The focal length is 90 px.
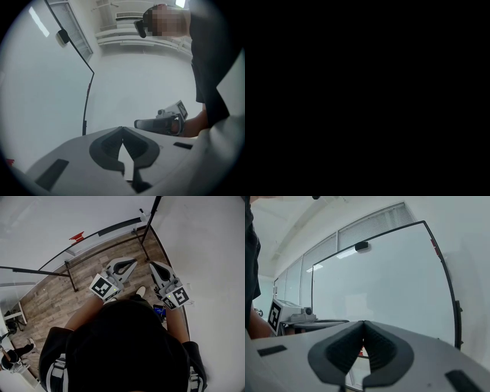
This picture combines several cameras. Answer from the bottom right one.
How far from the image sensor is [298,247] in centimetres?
184.9

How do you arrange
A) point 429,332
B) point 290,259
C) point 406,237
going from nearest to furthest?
point 429,332 < point 406,237 < point 290,259

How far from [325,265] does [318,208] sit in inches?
85.23

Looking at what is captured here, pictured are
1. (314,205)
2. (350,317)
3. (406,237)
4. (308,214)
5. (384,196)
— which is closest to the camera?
(406,237)

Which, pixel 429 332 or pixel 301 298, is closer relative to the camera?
pixel 429 332

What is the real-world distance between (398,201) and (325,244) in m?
1.439

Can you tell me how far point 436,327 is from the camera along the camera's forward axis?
45.1 cm

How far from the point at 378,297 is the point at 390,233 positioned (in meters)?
0.506

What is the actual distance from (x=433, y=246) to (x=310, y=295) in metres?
1.862

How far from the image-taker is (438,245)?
2.201 ft

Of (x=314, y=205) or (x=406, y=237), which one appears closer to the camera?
(x=406, y=237)

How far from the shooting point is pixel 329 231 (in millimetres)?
1319

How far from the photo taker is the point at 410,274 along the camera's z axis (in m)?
0.525

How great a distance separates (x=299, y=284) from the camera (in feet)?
5.486

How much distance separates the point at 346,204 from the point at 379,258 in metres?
1.684

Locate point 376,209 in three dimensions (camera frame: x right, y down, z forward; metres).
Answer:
(0.161, -1.259, 0.941)

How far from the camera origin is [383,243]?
1.967 ft

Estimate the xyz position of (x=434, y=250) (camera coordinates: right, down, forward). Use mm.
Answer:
(446, -264, 455)

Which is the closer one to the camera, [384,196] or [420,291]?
[420,291]

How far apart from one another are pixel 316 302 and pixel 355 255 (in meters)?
0.663

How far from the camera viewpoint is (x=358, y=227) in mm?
1094

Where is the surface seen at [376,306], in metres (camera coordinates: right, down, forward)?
(0.064, 0.083, 0.615)

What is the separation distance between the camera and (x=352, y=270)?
2.324 ft
